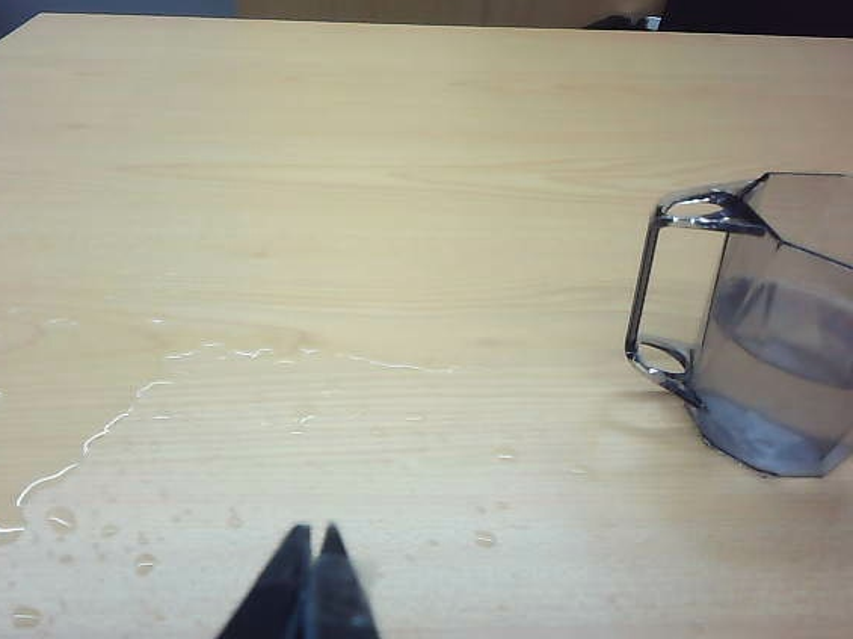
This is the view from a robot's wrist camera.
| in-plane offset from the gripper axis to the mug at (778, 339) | Right by 14.9 cm, down by 5.9 cm |
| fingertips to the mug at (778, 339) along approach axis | 14.2 cm |
